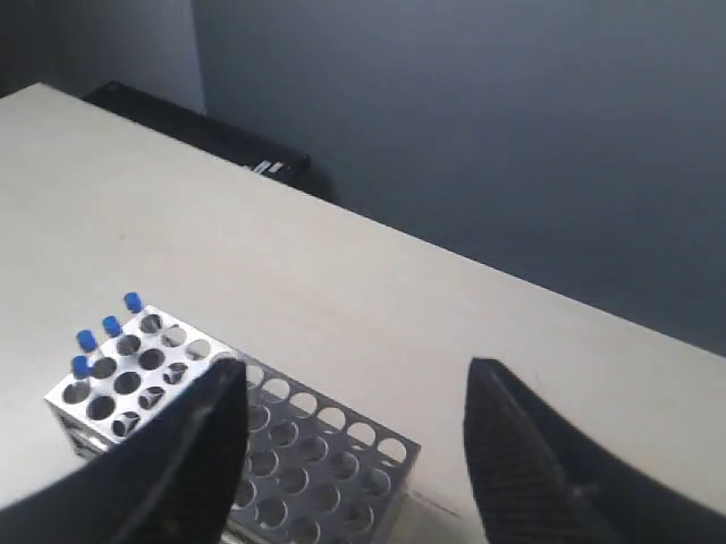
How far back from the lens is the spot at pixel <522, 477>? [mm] 87
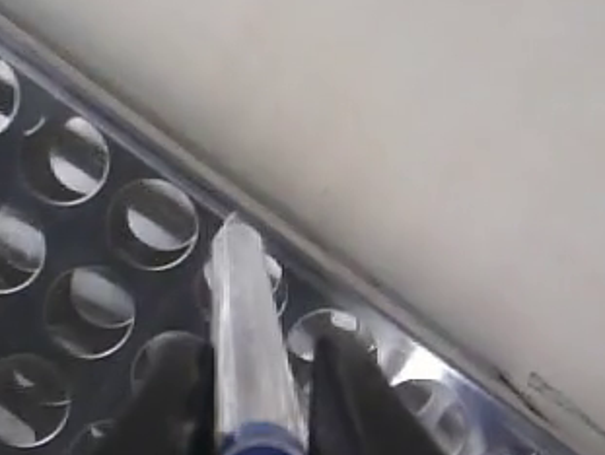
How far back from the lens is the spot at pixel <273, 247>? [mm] 228
